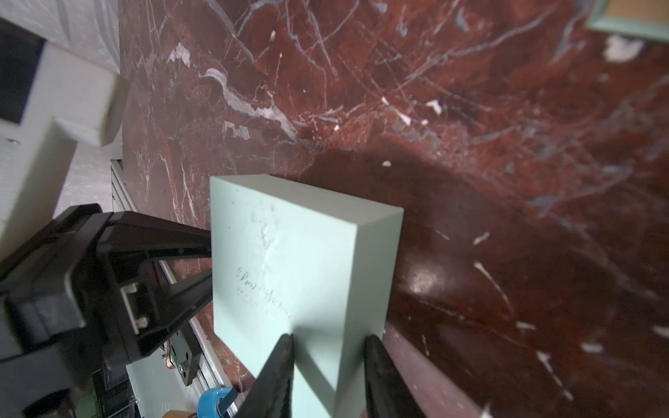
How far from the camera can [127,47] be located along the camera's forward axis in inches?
12.13

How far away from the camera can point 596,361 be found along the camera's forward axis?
0.216ft

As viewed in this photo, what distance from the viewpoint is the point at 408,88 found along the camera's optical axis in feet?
0.293

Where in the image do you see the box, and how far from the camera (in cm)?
[289,260], 9.0 cm

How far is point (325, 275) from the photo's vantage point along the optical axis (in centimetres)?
7.9

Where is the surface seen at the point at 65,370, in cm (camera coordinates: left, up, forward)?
(9.8, -5.6, 8.7)

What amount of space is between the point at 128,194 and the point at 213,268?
0.387 metres

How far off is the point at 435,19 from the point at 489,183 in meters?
0.055

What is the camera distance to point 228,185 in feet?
0.370

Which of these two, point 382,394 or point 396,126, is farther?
point 396,126

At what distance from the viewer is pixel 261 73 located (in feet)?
0.468

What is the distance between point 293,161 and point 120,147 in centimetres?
51.2

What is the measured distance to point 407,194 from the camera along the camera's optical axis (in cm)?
9.4

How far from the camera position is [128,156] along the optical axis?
1.217 feet

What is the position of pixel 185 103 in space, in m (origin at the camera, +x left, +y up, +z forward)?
(0.130, 0.091, 0.215)

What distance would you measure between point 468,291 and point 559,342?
0.026 m

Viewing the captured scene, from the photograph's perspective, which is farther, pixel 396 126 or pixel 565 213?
pixel 396 126

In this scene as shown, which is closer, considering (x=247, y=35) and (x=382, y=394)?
(x=382, y=394)
